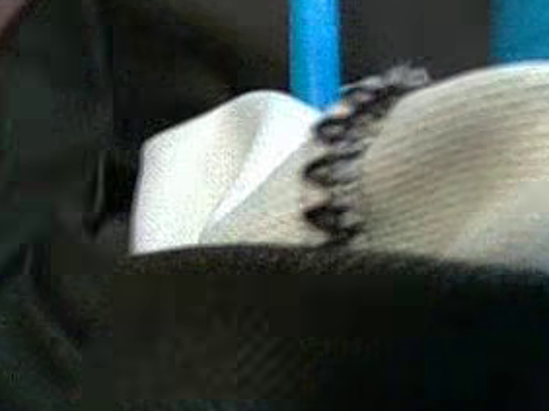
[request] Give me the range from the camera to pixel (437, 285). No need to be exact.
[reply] About 6 cm
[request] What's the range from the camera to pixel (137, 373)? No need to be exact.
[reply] About 8 cm
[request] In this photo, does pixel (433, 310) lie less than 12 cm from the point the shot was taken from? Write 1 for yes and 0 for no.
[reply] 1
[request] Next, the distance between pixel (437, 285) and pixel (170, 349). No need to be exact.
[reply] About 3 cm
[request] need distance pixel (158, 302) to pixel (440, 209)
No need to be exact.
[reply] About 3 cm
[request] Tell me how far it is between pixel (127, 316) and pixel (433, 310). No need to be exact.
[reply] About 3 cm
